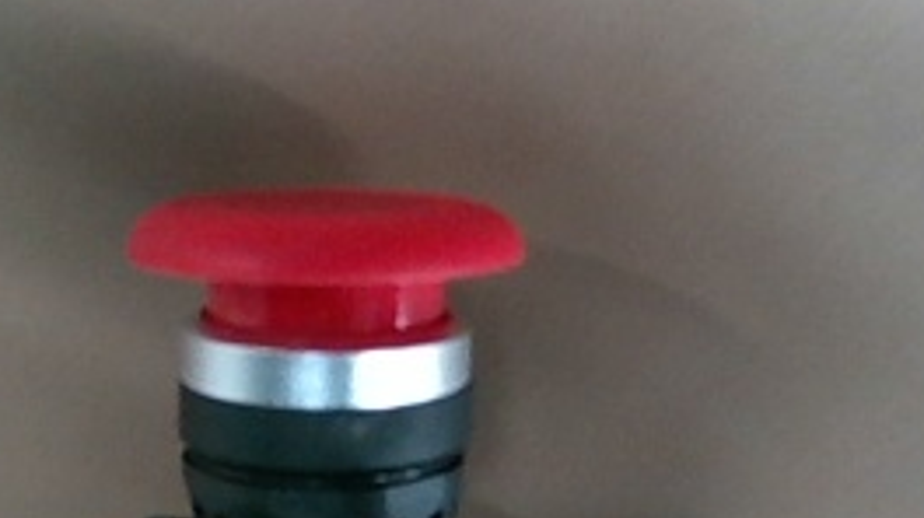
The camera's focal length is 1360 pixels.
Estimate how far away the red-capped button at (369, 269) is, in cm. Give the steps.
Physical span ≈ 3.6 cm
Edges: (141, 269), (509, 269)
Apparent span = 509 − 141 = 368 px
Distance from the camera = focal length × physical span / apparent span = 1360 × 3.6 / 368 = 13.3 cm
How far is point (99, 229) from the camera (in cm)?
16.3
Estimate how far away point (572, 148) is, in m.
0.158
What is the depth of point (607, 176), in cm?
15.8
